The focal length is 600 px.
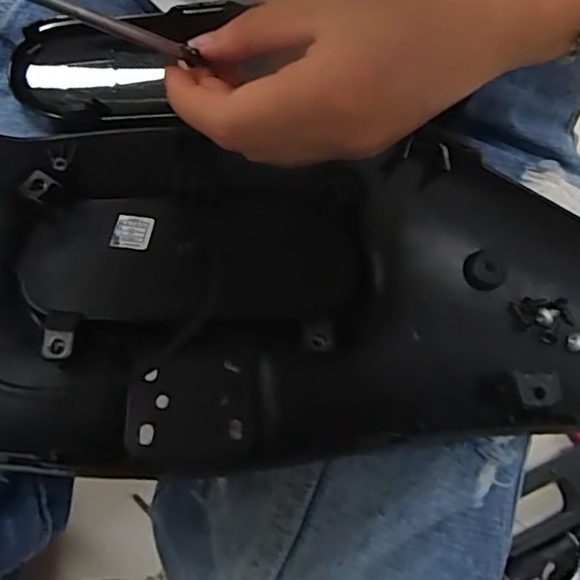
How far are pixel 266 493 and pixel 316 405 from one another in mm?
44

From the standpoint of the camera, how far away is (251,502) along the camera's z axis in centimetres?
27.0

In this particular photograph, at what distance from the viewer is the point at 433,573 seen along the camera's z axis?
0.26 meters

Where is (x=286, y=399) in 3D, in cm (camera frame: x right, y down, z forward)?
(-0.2, 4.0, 25.7)

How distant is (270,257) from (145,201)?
0.07 m

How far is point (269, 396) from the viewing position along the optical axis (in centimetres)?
25.8

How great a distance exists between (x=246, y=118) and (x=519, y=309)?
0.533ft

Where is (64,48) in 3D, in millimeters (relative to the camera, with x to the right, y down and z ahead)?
(-114, -122, 274)

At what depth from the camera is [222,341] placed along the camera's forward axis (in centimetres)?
27.1

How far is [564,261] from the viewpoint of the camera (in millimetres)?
280

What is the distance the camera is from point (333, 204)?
29.0cm

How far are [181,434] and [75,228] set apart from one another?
0.11 metres

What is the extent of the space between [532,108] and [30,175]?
26.7 centimetres

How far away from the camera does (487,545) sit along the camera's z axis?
10.81 inches

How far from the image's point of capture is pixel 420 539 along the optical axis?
0.831 feet

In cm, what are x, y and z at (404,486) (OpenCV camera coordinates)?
(4.3, 7.0, 25.2)

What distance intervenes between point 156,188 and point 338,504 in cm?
15.9

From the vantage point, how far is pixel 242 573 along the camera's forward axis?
10.13 inches
